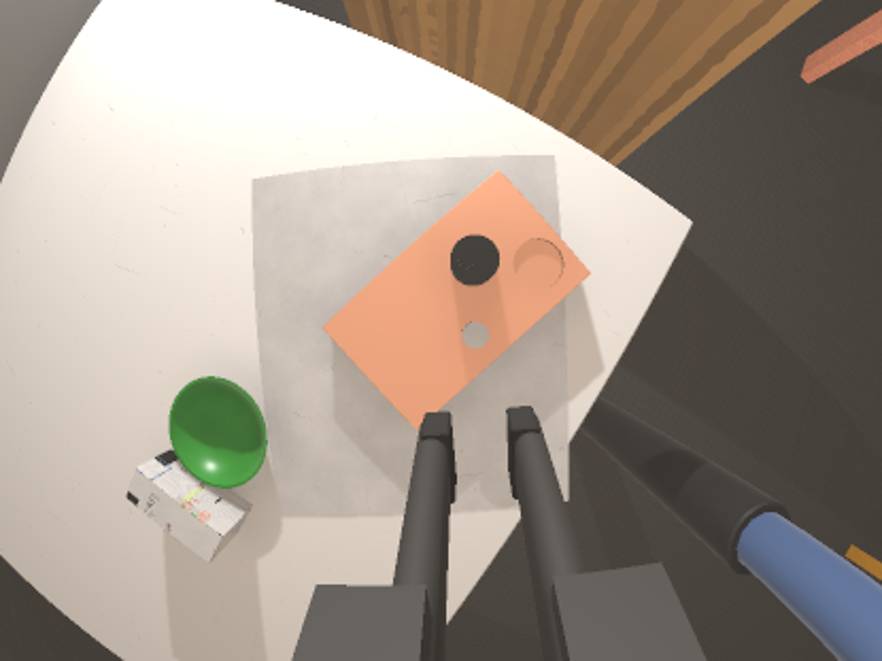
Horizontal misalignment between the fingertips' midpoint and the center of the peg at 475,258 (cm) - 8 cm
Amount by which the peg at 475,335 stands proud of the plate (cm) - 1 cm
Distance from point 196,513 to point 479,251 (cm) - 31 cm
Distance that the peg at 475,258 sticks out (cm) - 4 cm
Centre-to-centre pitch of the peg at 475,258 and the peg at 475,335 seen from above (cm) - 6 cm
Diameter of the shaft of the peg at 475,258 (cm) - 4 cm
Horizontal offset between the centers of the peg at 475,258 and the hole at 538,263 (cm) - 5 cm
